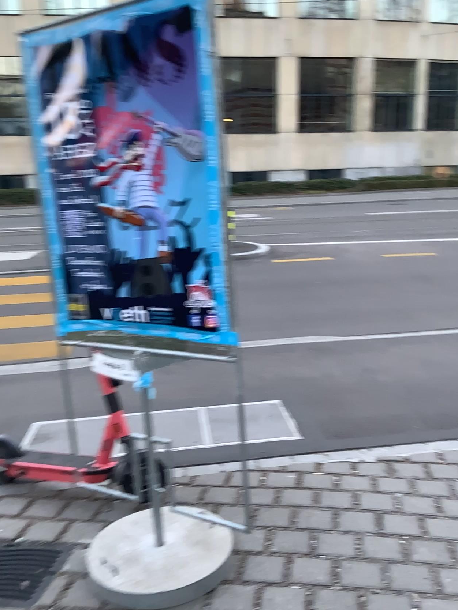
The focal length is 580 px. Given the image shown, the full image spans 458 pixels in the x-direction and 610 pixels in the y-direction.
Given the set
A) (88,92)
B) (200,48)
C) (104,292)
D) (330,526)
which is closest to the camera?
(200,48)

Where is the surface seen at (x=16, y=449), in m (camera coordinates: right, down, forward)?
(-1.26, 0.86, 3.50)

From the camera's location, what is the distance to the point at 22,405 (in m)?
4.17

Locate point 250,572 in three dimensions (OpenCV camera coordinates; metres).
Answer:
(0.09, 1.10, 2.40)

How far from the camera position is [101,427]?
402 centimetres

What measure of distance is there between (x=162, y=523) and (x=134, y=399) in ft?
5.96

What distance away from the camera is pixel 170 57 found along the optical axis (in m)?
1.99

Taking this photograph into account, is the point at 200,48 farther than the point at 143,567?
No

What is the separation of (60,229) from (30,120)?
464mm

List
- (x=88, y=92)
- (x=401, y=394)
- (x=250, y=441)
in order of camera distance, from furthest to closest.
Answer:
(x=401, y=394), (x=250, y=441), (x=88, y=92)

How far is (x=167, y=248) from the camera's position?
2156mm

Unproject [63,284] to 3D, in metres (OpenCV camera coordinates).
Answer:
(-0.70, -0.09, 2.48)

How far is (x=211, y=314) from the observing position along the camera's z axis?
2145mm

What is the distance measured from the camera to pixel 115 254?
2.30 meters

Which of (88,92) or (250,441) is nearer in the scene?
(88,92)

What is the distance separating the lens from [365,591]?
226 cm

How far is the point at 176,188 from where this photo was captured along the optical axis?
6.81 ft

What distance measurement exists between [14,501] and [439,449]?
243cm

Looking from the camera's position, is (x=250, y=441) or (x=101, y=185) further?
(x=250, y=441)

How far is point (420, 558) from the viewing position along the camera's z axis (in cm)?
245

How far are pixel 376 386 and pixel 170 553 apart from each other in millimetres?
2530

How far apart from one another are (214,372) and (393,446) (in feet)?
5.23

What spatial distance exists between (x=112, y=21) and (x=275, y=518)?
225 cm
